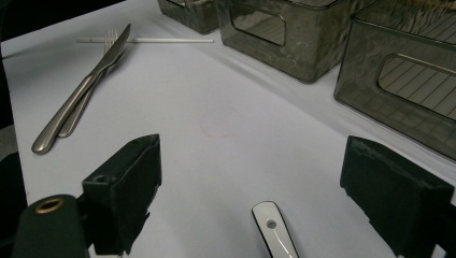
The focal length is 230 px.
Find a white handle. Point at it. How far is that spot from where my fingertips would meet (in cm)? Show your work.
Where the fingertips would meet: at (246, 142), depth ≈ 11.2 cm
White handle: at (265, 211), depth ≈ 15.2 cm
Forward = object depth - fingertip depth = 15.2 - 11.2 = 4.0 cm
Right of the fingertips ≈ 1.5 cm
Down from the fingertips ≈ 4.7 cm
Total distance = sqrt(forward^2 + right^2 + down^2) = sqrt(4.0^2 + 1.5^2 + 4.7^2) = 6.4 cm
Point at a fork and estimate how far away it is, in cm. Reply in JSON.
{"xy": [111, 34], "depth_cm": 39.8}
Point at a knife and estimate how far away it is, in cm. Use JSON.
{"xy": [44, 140], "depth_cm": 22.8}
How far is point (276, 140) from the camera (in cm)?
19.8
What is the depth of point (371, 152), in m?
0.081
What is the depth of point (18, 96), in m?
0.306
